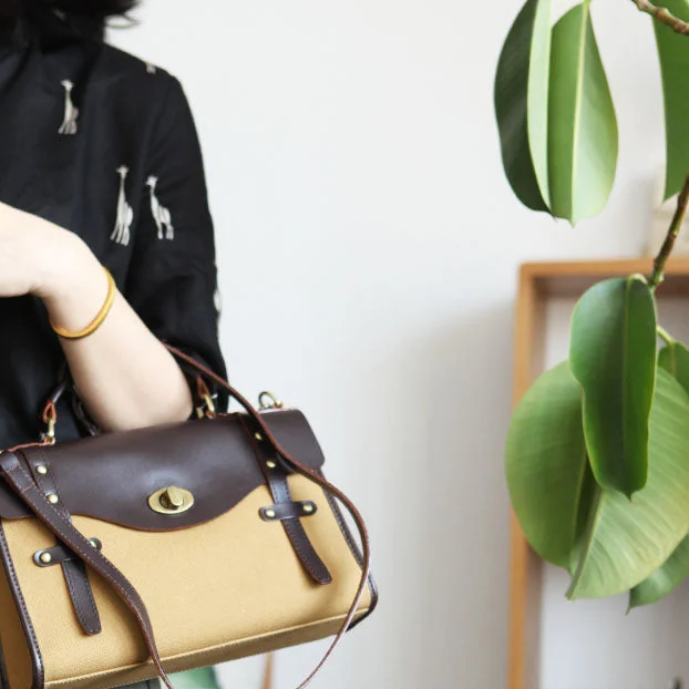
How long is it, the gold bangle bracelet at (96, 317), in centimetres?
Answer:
5.8 centimetres.
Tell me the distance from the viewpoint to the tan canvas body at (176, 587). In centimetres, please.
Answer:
137.8 centimetres.
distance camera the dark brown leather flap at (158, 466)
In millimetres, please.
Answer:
1420 millimetres.
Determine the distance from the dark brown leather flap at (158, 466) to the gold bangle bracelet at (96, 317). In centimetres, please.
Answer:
12.7 centimetres.
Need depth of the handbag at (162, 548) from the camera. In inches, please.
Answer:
54.7 inches.
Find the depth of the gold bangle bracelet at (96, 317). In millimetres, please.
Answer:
1390 millimetres.
